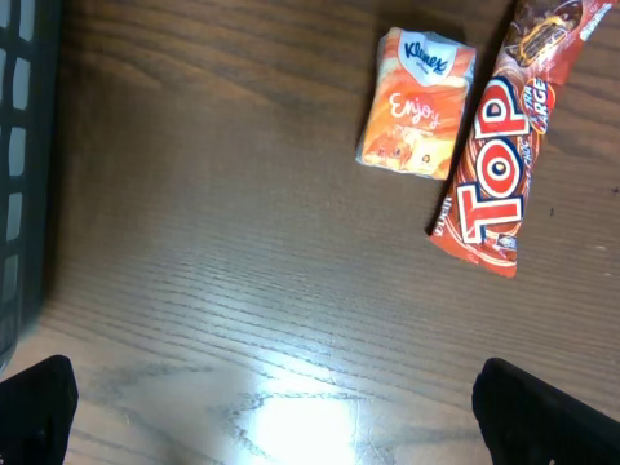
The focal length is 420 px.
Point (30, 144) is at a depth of 23 cm.
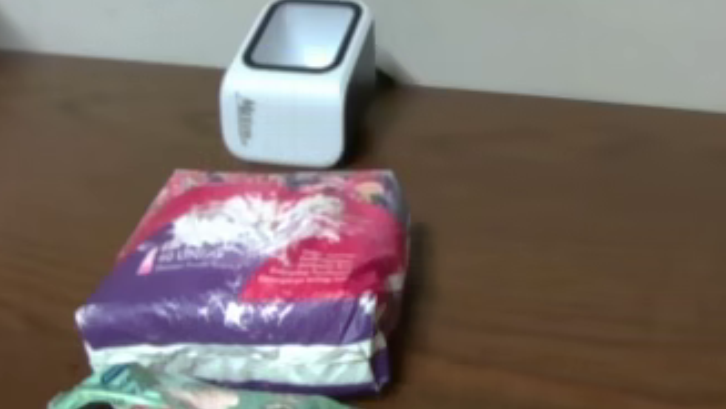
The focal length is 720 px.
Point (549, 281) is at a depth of 39 cm.
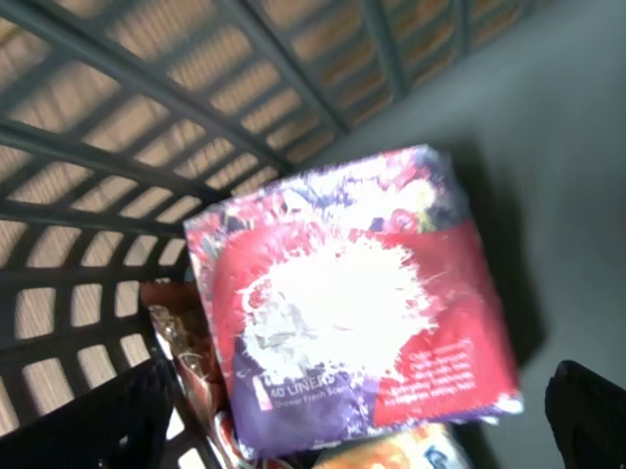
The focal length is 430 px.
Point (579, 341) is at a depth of 20 cm.
